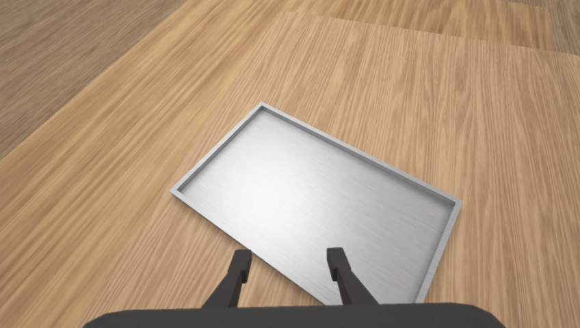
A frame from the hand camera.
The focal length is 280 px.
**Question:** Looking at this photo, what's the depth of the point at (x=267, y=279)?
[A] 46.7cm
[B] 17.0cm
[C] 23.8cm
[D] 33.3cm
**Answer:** C

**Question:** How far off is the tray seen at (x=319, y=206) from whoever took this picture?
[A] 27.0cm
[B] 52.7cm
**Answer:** A

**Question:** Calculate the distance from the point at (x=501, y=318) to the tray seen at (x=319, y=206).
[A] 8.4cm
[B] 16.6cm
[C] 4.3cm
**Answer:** B

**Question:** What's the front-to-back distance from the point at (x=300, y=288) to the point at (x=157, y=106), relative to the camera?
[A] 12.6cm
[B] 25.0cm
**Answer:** A

